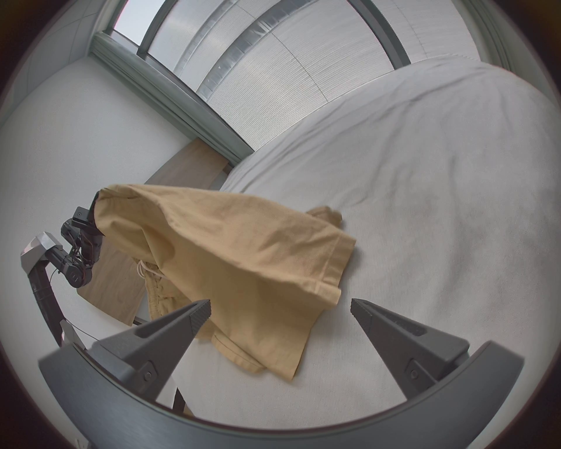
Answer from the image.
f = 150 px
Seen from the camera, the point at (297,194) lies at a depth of 35 cm.
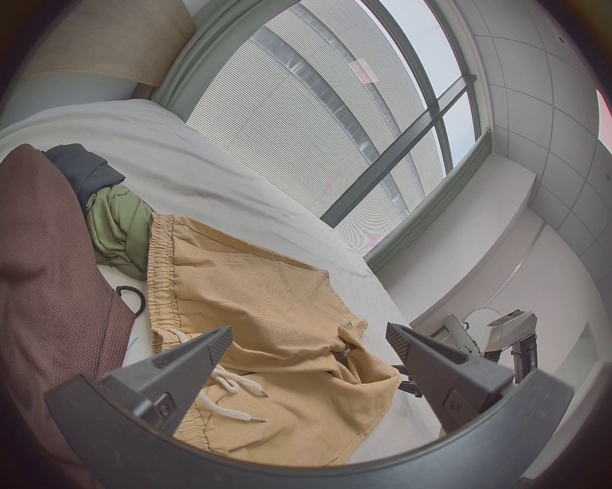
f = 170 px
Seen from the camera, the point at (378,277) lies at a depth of 208 cm.
